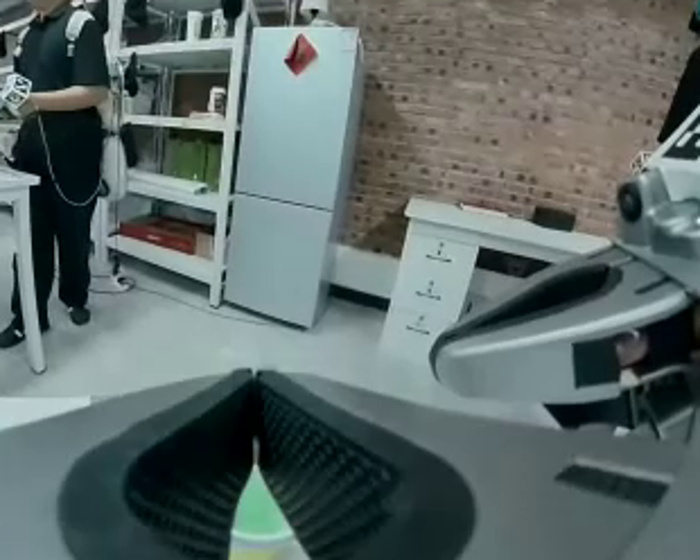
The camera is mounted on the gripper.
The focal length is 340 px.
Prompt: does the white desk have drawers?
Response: yes, it does

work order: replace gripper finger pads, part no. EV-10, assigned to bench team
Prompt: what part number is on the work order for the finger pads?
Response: the part number is EV-10.

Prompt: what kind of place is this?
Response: an indoor room with a brick-look wall

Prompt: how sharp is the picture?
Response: a bit soft and blurry

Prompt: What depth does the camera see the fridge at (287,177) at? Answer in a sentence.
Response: The depth of the fridge at (287,177) is 5.0 ft.

